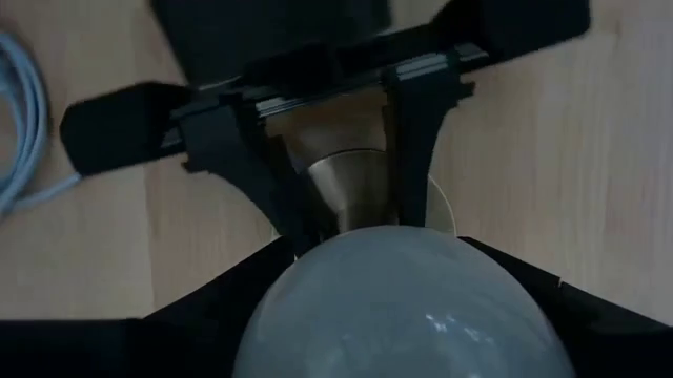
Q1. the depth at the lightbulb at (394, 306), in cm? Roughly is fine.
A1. 6 cm

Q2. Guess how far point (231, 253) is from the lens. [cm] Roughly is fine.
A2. 20 cm

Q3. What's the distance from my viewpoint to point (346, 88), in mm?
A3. 132 mm

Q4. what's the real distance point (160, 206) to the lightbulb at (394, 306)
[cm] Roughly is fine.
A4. 18 cm

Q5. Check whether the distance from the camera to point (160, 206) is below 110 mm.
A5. nope

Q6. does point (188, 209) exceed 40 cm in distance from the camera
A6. nope

